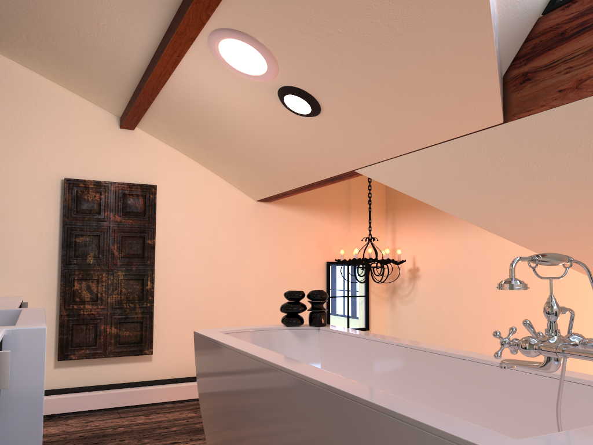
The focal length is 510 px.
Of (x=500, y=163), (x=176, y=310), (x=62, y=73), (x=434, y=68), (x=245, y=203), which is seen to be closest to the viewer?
(x=434, y=68)

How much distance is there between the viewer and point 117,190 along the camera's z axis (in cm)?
378

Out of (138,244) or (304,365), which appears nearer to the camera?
(304,365)

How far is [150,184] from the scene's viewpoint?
13.0ft

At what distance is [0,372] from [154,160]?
330cm

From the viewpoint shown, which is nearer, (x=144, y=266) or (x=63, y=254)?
(x=63, y=254)

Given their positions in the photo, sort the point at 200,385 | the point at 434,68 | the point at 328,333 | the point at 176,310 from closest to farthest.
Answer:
the point at 434,68
the point at 200,385
the point at 328,333
the point at 176,310

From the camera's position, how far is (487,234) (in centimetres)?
381

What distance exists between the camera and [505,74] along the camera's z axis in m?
2.05

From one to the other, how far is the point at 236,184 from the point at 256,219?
35cm

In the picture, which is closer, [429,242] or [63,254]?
[63,254]

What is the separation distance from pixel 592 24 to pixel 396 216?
10.1ft

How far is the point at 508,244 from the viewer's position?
3.63 meters

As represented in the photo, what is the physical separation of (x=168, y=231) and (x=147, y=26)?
5.84ft

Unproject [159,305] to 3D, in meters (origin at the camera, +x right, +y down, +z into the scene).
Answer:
(-1.05, 0.48, 3.94)

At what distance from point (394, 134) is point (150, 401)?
2537mm

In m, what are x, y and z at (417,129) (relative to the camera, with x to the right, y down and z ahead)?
(0.55, -0.52, 2.34)

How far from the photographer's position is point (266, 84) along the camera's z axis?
8.48 feet

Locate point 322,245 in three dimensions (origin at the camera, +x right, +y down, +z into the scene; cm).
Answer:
(23, 3, 460)

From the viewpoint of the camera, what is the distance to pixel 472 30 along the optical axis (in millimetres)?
1711

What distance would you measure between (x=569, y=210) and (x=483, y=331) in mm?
1952

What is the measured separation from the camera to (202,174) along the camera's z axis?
4148 millimetres

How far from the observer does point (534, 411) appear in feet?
5.42
